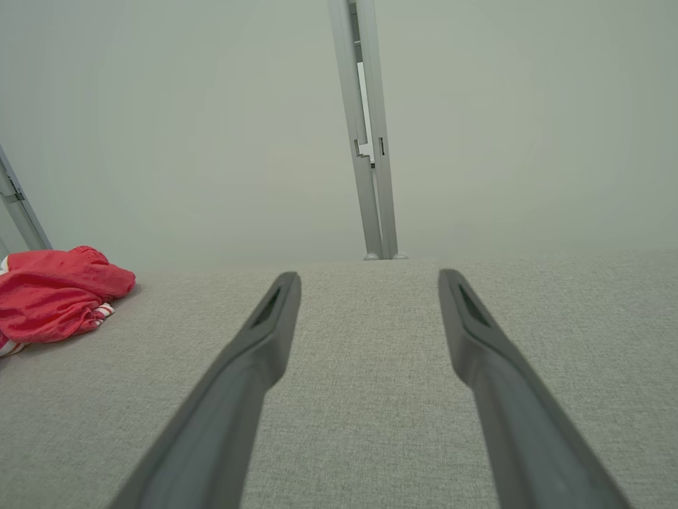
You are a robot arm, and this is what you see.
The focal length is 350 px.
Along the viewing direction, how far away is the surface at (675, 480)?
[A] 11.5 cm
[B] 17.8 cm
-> B
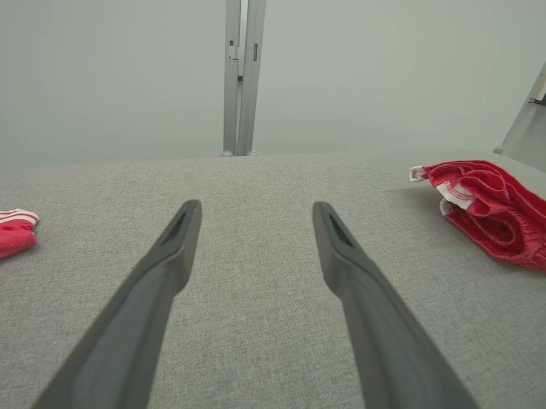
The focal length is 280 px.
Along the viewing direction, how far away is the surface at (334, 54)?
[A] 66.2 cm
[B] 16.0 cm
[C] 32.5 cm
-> A
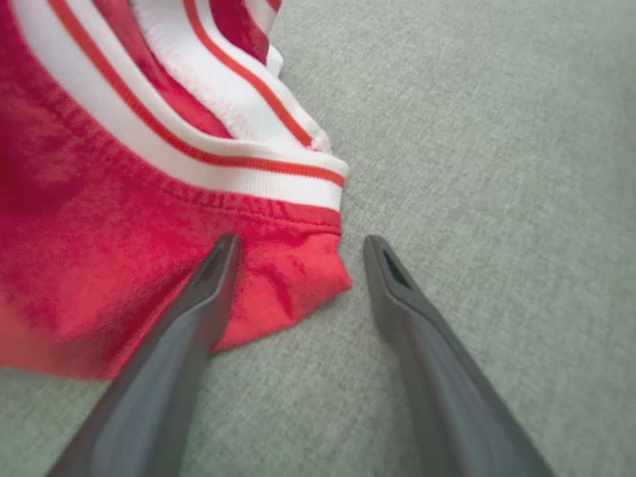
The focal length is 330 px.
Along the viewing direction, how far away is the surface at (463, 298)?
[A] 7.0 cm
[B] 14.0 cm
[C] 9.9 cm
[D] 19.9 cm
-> C
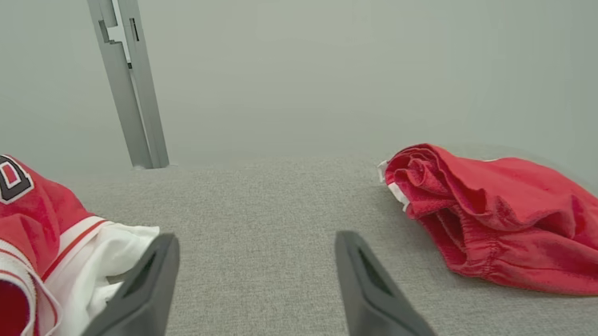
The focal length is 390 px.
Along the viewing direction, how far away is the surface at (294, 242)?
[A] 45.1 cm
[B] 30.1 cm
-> B
